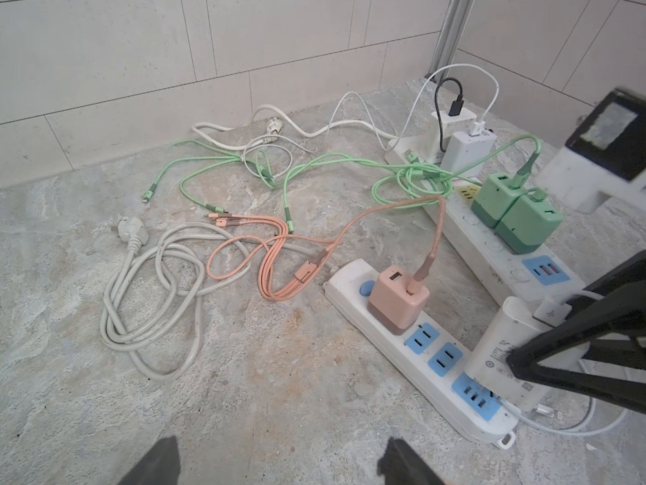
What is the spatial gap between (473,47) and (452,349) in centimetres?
66.8

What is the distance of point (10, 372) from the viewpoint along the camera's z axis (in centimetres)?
24.8

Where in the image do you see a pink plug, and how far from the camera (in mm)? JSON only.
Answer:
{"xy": [399, 298], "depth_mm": 273}

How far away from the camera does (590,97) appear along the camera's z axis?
1.966 feet

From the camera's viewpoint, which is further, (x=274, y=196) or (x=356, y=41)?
(x=356, y=41)

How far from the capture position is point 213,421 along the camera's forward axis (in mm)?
246

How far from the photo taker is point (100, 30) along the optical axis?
41.2 cm

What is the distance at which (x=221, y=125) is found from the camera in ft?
1.898

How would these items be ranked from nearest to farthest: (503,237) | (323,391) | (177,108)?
(323,391) → (503,237) → (177,108)

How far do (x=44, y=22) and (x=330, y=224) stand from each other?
43.7cm

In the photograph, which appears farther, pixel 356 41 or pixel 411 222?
pixel 356 41

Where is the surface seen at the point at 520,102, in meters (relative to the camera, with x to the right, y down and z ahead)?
(0.370, -0.246, 0.681)

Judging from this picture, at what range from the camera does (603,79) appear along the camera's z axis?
582mm

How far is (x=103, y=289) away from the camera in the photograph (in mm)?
318

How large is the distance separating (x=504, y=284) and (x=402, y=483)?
31.9 centimetres

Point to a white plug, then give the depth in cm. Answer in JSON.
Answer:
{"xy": [500, 349], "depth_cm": 23.9}

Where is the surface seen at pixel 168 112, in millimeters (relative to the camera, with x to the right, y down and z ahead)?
(-264, -204, 515)

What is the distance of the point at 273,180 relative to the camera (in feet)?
1.507

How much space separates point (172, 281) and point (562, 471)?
0.374m
